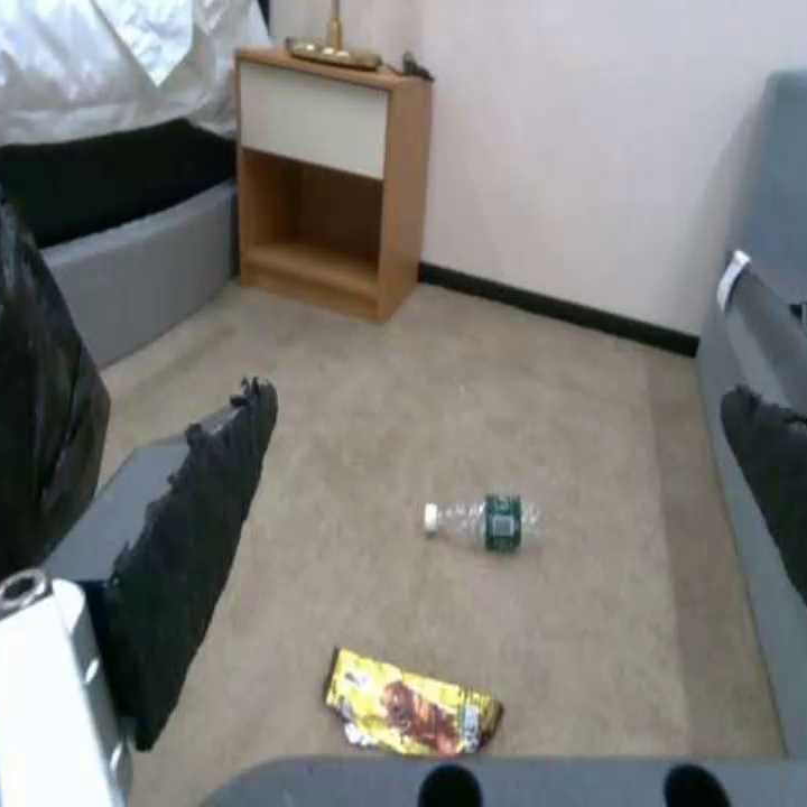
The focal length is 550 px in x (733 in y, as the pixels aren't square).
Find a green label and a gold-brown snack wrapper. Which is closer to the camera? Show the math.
Green label: at (502, 508), depth ≈ 83.2 cm
Gold-brown snack wrapper: at (406, 713), depth ≈ 61.4 cm
Depths: 61.4 < 83.2
Answer: gold-brown snack wrapper
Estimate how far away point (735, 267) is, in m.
1.130
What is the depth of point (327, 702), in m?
0.613
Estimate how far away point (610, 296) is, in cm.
156.7
